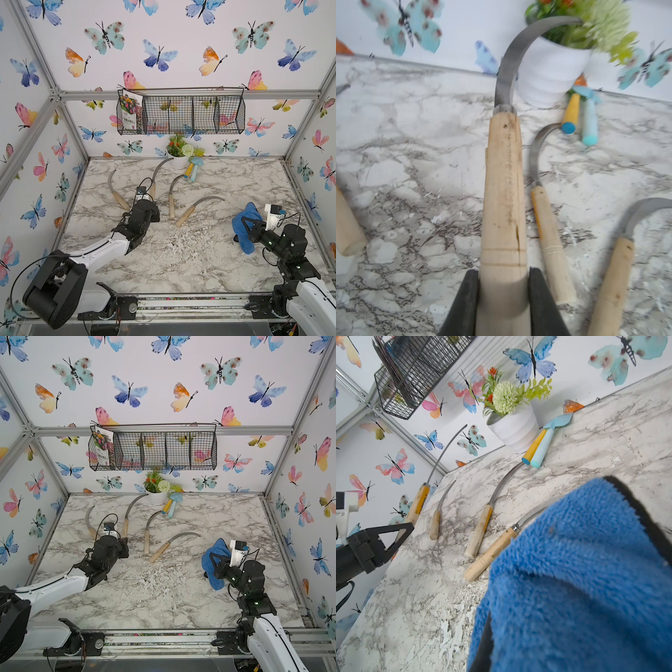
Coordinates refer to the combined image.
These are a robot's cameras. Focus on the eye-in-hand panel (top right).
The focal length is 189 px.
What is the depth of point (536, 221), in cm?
25.0
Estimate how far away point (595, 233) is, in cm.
25.4
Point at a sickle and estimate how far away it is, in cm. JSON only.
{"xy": [503, 189], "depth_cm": 9.3}
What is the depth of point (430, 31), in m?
0.38
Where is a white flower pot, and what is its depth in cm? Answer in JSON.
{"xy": [550, 76], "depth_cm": 30.6}
